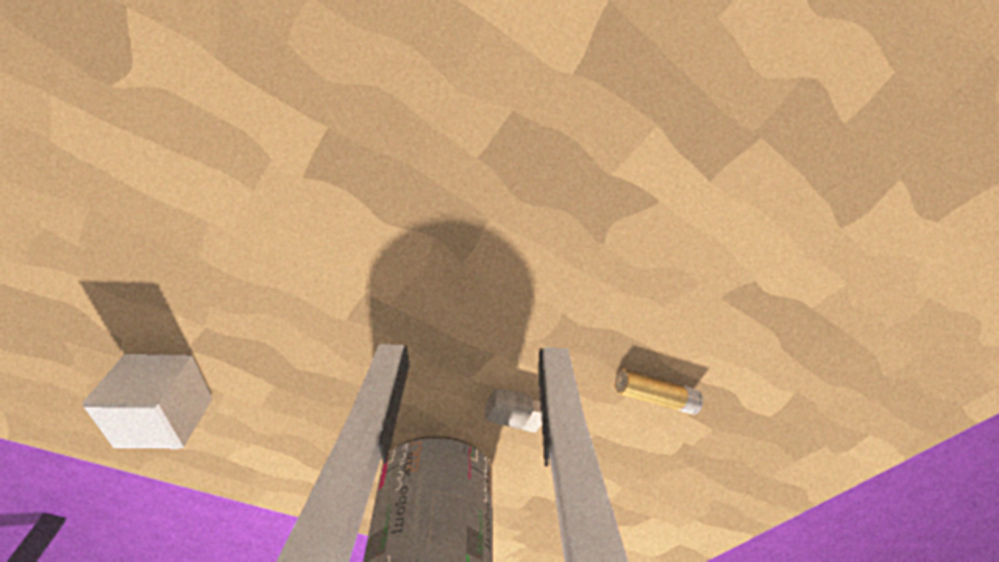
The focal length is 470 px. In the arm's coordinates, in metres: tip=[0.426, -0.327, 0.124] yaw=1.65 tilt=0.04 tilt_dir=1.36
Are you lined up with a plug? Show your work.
Plug: pixel (514, 409)
Where the gripper would land: (476, 246)
Gap right in the image ≈ 0.019 m
Gap up in the image ≈ -0.100 m
Image right, in the arm's axes = (cos(yaw), sin(yaw)) = (cos(1.65), sin(1.65)) = (-0.079, 0.997)
Image up, in the arm's axes = (-sin(yaw), cos(yaw)) = (-0.997, -0.079)
Move = gap right × image right + gap up × image up = 0.019 × (-0.079, 0.997) + (-0.100) × (-0.997, -0.079) = (0.098, 0.027) m
Target = tip + move = (0.426, -0.327) + (0.098, 0.027) = (0.524, -0.300) m
Length of the move = √(0.098² + 0.027²) = 0.102 m
Lined up (within 0.02 m)? 0.102 ≥ 0.02, so no
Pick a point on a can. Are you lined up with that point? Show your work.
Can: pixel (433, 505)
Where the gripper would land: (476, 246)
Gap right in the image ≈ -0.026 m
Gap up in the image ≈ -0.138 m
Image right, in the arm's axes = (cos(yaw), sin(yaw)) = (cos(1.65), sin(1.65)) = (-0.079, 0.997)
Image up, in the arm's axes = (-sin(yaw), cos(yaw)) = (-0.997, -0.079)
Move = gap right × image right + gap up × image up = -0.026 × (-0.079, 0.997) + (-0.138) × (-0.997, -0.079) = (0.140, -0.015) m
Target = tip + move = (0.426, -0.327) + (0.140, -0.015) = (0.566, -0.342) m
Length of the move = √(0.140² + (-0.015)²) = 0.141 m
Lined up (within 0.02 m)? 0.141 ≥ 0.02, so no
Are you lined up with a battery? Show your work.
Battery: pixel (657, 391)
Where the gripper would land: (476, 246)
Gap right in the image ≈ 0.098 m
Gap up in the image ≈ -0.087 m
Image right, in the arm's axes = (cos(yaw), sin(yaw)) = (cos(1.65), sin(1.65)) = (-0.079, 0.997)
Image up, in the arm's axes = (-sin(yaw), cos(yaw)) = (-0.997, -0.079)
Move = gap right × image right + gap up × image up = 0.098 × (-0.079, 0.997) + (-0.087) × (-0.997, -0.079) = (0.079, 0.105) m
Target = tip + move = (0.426, -0.327) + (0.079, 0.105) = (0.505, -0.222) m
Length of the move = √(0.079² + 0.105²) = 0.131 m
Lined up (within 0.02 m)? 0.131 ≥ 0.02, so no
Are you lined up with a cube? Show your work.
Cube: pixel (149, 401)
Where the gripper would land: (476, 246)
Gap right in the image ≈ -0.159 m
Gap up in the image ≈ -0.068 m
Image right, in the arm's axes = (cos(yaw), sin(yaw)) = (cos(1.65), sin(1.65)) = (-0.079, 0.997)
Image up, in the arm's axes = (-sin(yaw), cos(yaw)) = (-0.997, -0.079)
Move = gap right × image right + gap up × image up = -0.159 × (-0.079, 0.997) + (-0.068) × (-0.997, -0.079) = (0.080, -0.153) m
Target = tip + move = (0.426, -0.327) + (0.080, -0.153) = (0.506, -0.480) m
Length of the move = √(0.080² + (-0.153)²) = 0.173 m
Lined up (within 0.02 m)? 0.173 ≥ 0.02, so no
